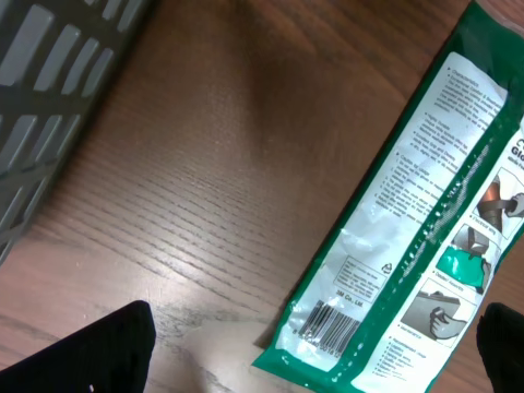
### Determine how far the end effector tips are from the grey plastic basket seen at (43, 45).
12.1 cm.

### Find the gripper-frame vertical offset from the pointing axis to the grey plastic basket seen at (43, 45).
Up 6.6 cm.

